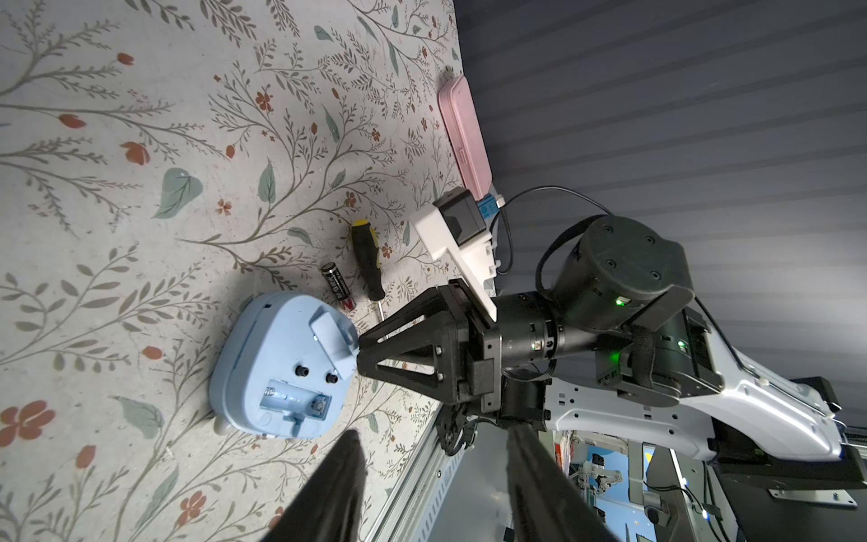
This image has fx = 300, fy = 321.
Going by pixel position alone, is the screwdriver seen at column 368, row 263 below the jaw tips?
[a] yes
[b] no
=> b
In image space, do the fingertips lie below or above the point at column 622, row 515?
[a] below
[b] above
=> b
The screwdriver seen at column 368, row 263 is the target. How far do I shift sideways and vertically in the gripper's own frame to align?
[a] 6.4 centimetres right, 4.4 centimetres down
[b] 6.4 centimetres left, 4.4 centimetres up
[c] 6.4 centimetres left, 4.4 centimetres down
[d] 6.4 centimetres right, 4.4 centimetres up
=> c
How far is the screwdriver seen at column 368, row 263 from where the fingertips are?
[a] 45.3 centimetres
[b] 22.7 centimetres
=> b
